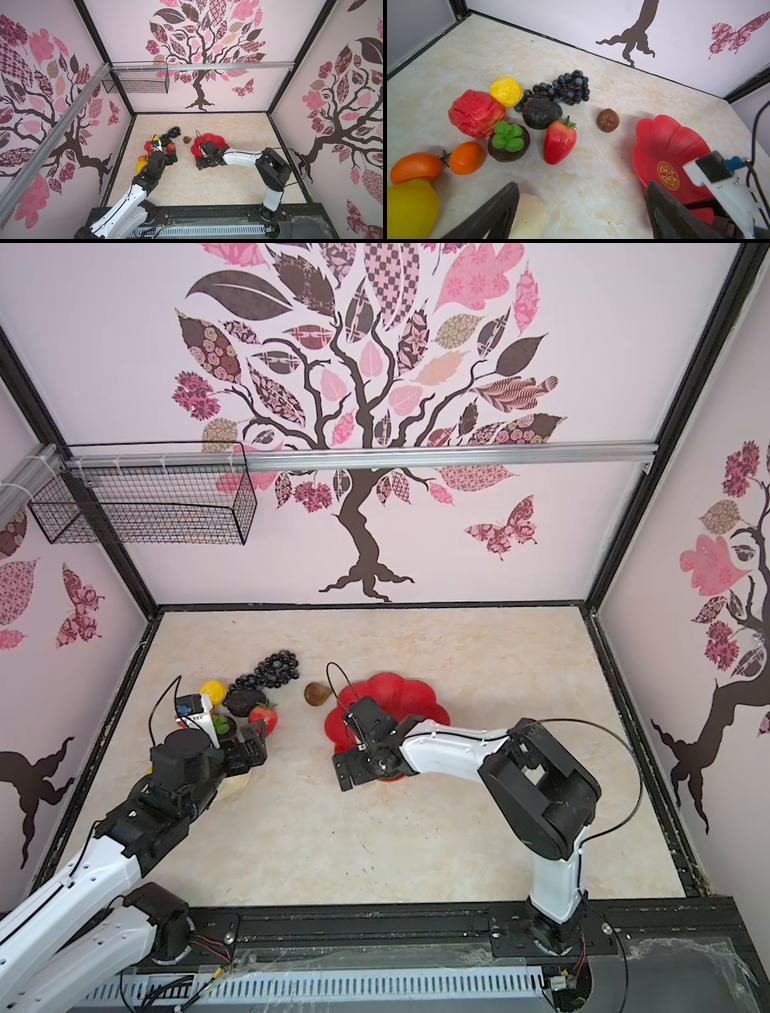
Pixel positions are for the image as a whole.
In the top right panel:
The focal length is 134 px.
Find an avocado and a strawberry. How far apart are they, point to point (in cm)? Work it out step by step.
Avocado: at (541, 114), depth ≈ 24.1 cm
Strawberry: at (560, 143), depth ≈ 23.5 cm
Offset across the image ≈ 5.9 cm
Depth offset = 24.1 - 23.5 = 0.6 cm
Total distance = sqrt(offset across the image^2 + depth offset^2) = sqrt(5.9^2 + 0.6^2) = 5.9 cm
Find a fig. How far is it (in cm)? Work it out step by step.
Location: (607, 119)
Edges: (598, 114), (617, 127)
Apparent span = sqrt((617 - 598)^2 + (127 - 114)^2) = 23 px
Physical span ≈ 4.9 cm
Depth = focal length * physical span / apparent span = 134 * 4.9 / 23 = 28.5 cm
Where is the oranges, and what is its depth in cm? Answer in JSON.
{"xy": [466, 158], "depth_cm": 18.6}
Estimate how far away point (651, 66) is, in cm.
57.7
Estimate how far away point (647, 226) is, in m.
0.242
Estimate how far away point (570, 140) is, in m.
0.241
